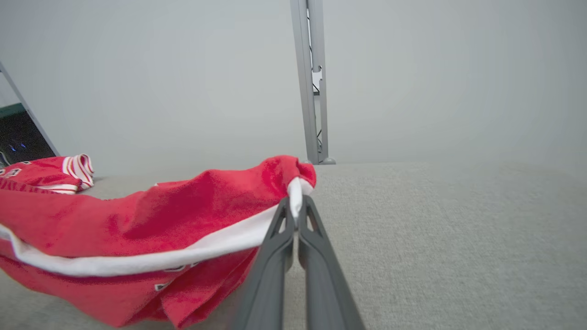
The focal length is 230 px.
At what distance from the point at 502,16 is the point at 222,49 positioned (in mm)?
653

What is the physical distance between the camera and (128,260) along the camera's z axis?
0.114m

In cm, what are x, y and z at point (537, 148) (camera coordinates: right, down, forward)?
(66.2, -9.7, 57.9)

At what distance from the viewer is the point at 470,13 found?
0.468 metres

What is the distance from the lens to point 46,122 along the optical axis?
0.782 m

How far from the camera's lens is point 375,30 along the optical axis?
1.706 ft

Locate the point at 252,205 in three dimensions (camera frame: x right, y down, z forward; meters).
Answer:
(-0.020, 0.011, 0.115)

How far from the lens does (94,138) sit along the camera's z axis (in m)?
0.792

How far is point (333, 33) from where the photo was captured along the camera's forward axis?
53.9 cm

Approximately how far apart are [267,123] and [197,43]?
27.4 cm

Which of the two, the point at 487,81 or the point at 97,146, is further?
the point at 97,146

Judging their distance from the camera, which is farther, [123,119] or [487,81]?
[123,119]

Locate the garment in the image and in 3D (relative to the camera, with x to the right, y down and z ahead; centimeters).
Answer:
(151, 229), at (-7.8, 2.5, 12.3)

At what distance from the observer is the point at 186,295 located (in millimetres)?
123

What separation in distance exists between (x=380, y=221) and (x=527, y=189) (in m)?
0.217

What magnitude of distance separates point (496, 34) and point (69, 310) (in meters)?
0.847

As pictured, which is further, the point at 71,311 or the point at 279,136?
the point at 279,136

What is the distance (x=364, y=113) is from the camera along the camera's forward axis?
625mm
